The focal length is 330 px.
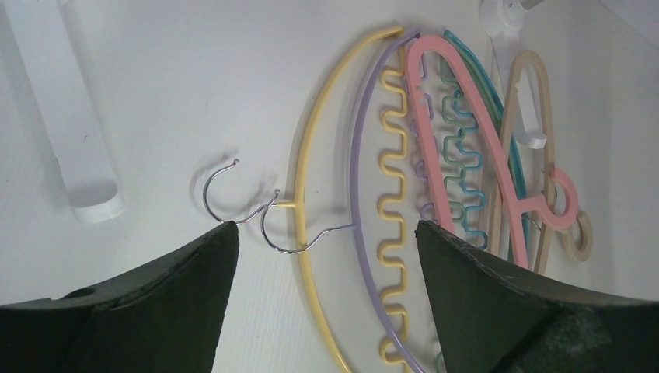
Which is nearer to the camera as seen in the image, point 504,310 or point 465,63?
point 504,310

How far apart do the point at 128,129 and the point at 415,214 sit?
28.1 cm

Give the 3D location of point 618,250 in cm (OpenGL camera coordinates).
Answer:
(46.2, -10.0, -53.2)

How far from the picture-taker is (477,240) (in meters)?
0.389

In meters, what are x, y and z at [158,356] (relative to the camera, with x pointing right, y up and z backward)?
(-0.041, -0.040, -0.079)

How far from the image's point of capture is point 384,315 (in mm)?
319

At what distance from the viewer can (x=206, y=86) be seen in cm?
28.5

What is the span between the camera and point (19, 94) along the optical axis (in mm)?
231

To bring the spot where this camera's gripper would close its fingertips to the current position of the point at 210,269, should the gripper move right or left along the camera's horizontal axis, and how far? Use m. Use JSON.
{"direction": "left", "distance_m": 0.040}

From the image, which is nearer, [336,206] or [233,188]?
[233,188]

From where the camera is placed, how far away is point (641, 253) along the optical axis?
56.3cm

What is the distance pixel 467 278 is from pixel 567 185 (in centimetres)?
45.2

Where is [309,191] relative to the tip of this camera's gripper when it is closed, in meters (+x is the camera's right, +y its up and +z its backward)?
(-0.019, 0.015, -0.166)

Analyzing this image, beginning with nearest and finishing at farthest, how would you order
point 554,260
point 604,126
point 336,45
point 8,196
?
point 8,196 < point 336,45 < point 554,260 < point 604,126

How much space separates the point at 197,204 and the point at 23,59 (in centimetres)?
14.7

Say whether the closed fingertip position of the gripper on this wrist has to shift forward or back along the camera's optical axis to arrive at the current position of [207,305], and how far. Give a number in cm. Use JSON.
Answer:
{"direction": "back", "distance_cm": 3.9}

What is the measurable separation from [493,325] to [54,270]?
27.5cm

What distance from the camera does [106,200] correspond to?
9.00 inches

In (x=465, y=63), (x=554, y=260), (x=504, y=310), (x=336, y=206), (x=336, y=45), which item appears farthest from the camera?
(x=554, y=260)

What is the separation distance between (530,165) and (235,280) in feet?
1.337

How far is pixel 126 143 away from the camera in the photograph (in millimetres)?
255

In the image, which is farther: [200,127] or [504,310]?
[200,127]

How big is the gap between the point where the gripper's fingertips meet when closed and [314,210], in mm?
166

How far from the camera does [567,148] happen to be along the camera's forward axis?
50.2 cm

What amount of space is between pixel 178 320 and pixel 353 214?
24.2 cm

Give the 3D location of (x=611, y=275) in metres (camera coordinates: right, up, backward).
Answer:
(0.439, -0.136, -0.517)

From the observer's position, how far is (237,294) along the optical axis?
0.909ft
